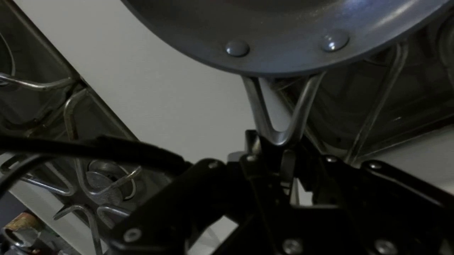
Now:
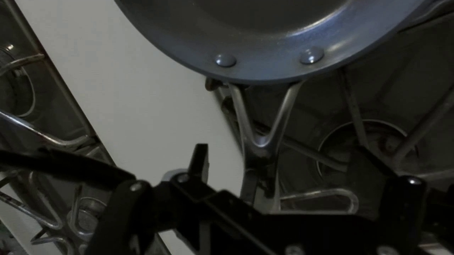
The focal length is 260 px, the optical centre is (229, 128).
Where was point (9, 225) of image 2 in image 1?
[34, 209]
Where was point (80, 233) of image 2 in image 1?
[92, 193]
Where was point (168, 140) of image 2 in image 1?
[154, 58]
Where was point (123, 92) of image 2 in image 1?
[91, 11]
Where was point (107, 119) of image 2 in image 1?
[85, 53]
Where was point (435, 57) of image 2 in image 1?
out of view
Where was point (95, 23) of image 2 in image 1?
out of view
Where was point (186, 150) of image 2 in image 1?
[177, 63]
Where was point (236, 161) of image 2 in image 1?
hidden
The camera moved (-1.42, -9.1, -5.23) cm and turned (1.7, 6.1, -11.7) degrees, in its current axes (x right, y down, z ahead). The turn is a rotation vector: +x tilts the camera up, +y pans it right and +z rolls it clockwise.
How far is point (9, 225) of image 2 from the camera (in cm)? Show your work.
Same point in image 1: (34, 209)
Lens distortion: small
Corrected for the turn = (34, 209) rotated by (-1.7, -6.1, 11.7) degrees = (-30, 177)
Shift in y = 177 - 225 = -48 px
Pixels from centre = 177 - 128 = 49 px
Depth = (focal length · move down - pixels from centre · move ahead) / shift = (260 · (-9.1) - 49 · (-5.23)) / (-48) = (-2366 - (-256.27)) / (-48) = -2109.73 / (-48) = 44.0 cm
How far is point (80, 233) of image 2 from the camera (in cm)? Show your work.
Same point in image 1: (92, 193)
Lens distortion: small
Corrected for the turn = (92, 193) rotated by (-1.7, -6.1, 11.7) degrees = (41, 172)
Shift in y = 172 - 233 = -61 px
Pixels from centre = 172 - 128 = 44 px
Depth = (focal length · move down - pixels from centre · move ahead) / shift = (260 · (-9.1) - 44 · (-5.23)) / (-61) = (-2366 - (-230.12)) / (-61) = -2135.88 / (-61) = 35.0 cm
